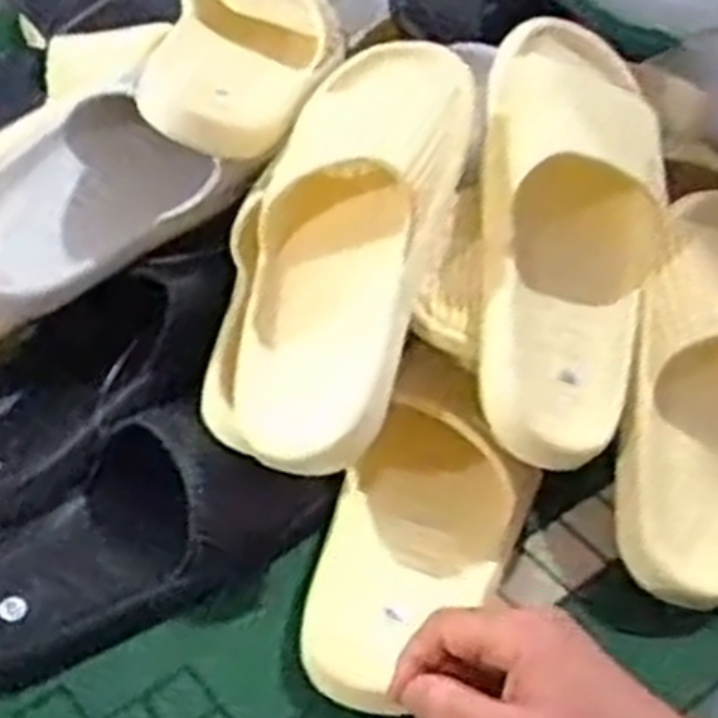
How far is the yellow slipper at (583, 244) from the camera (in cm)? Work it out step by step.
Edges: (577, 23), (568, 471)
True span across the line of sight ≈ 23.9 cm
Span in the image = √((577 - 568)² + (471 - 23)²) = 448 px
Focal length ≈ 1190 px
Depth = focal length × true span / span in the image = 1190 × 23.9 / 448 = 63.5 cm
